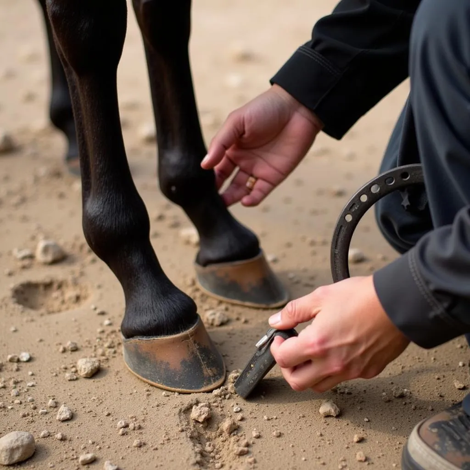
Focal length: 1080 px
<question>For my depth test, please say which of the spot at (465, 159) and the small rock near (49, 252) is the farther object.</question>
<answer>The small rock near (49, 252)</answer>
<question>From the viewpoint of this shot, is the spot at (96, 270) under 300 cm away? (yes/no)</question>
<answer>Yes</answer>
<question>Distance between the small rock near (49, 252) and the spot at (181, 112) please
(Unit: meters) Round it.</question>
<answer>0.28 m</answer>
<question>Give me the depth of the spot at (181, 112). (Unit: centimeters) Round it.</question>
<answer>118 cm</answer>
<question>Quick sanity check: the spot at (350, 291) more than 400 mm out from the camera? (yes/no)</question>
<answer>Yes</answer>
